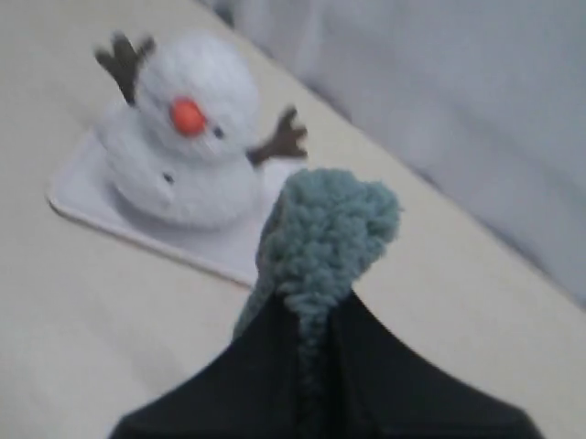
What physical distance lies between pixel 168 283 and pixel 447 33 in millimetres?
433

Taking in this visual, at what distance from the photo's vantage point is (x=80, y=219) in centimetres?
47.3

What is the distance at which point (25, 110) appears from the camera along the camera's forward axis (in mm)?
531

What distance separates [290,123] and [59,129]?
0.281 metres

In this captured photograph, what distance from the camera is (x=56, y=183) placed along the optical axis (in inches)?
19.19

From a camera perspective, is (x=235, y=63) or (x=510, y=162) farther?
(x=510, y=162)

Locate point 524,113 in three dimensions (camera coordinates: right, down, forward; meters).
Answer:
(0.276, -0.105, 0.543)

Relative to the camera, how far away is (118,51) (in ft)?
1.411

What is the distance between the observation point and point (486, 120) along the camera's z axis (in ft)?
1.885

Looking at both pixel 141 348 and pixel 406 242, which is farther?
pixel 406 242

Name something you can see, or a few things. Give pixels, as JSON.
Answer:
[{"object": "green scarf", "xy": [325, 230]}]

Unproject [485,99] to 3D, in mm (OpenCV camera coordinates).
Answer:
(239, -127, 562)

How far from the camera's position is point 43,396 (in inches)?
14.74

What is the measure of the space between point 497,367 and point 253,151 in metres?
0.372

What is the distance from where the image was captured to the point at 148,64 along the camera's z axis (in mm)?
386

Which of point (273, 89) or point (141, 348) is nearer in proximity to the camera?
point (141, 348)

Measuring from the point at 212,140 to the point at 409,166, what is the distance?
37.7cm

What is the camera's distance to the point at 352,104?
0.686 m
